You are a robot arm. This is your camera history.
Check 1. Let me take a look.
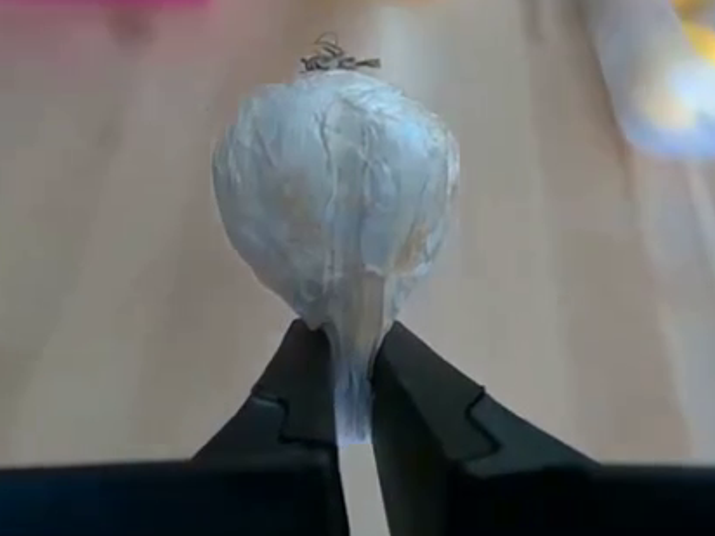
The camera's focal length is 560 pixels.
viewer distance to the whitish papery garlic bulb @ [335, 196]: 8.2 cm
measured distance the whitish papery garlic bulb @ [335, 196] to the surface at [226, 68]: 27.9 cm
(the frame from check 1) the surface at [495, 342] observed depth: 26.9 cm
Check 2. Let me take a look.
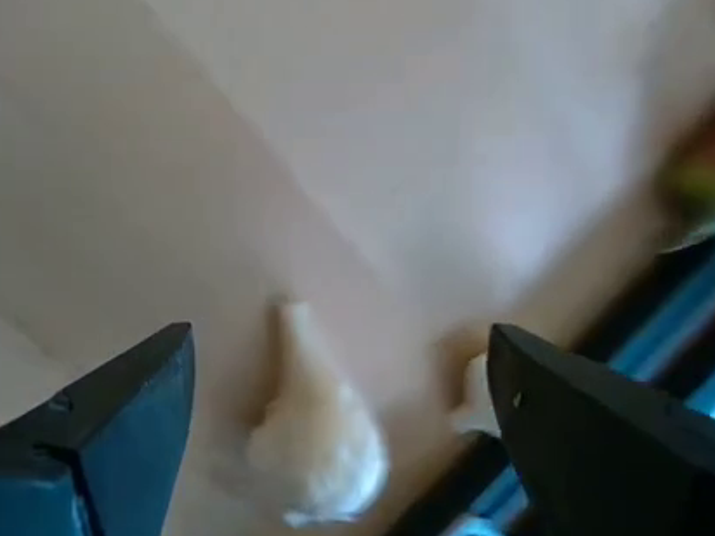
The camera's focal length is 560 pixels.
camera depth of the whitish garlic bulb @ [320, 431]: 18.7 cm
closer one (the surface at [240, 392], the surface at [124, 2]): the surface at [124, 2]
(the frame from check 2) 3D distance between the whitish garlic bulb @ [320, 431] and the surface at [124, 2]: 14.5 cm
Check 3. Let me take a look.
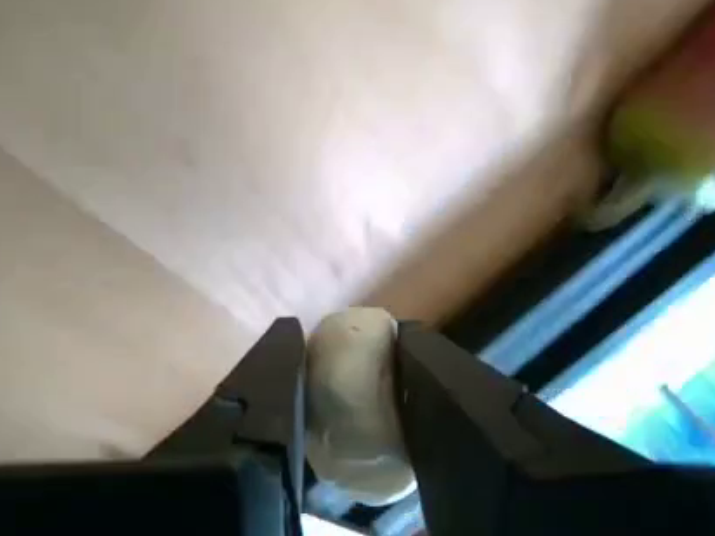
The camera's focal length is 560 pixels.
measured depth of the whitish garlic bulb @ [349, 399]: 10.0 cm
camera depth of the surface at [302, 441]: 9.2 cm
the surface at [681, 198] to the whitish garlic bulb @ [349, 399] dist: 12.5 cm
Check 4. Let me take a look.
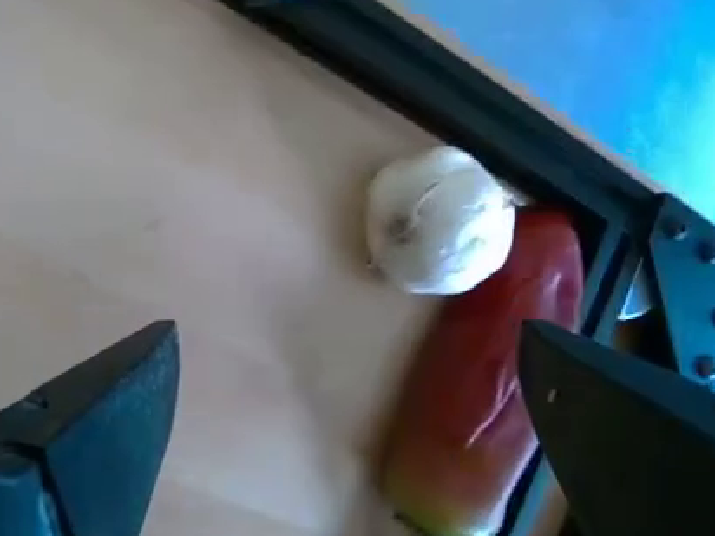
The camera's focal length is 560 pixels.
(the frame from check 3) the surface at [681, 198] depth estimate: 17.2 cm
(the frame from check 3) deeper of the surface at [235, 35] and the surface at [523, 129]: the surface at [523, 129]
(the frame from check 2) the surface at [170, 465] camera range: 8.8 cm
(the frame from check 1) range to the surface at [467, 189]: 31.0 cm
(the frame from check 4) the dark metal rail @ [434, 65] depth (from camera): 18.8 cm
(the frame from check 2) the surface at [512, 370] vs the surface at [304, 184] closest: the surface at [512, 370]
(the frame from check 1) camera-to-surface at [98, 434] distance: 22.0 cm
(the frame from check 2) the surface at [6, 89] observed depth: 14.6 cm
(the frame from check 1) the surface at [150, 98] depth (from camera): 30.8 cm
